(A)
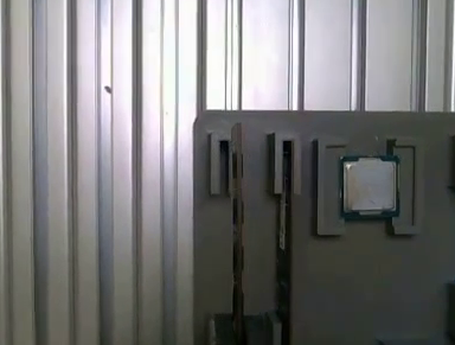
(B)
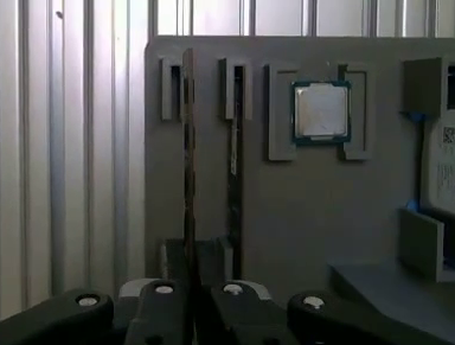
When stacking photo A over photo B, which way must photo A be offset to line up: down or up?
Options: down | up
up
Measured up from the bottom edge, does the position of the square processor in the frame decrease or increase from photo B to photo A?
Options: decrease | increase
decrease
